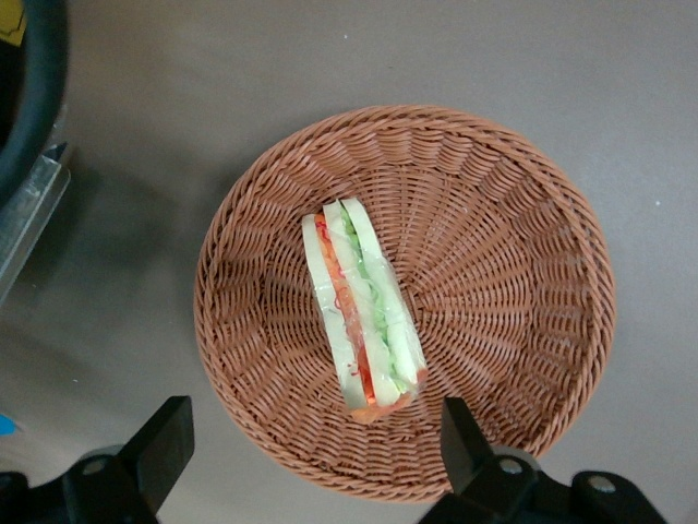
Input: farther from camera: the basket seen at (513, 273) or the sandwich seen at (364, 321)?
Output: the basket
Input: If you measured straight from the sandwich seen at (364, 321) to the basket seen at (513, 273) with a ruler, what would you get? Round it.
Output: 0.14 m
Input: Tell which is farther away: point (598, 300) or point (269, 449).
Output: point (269, 449)
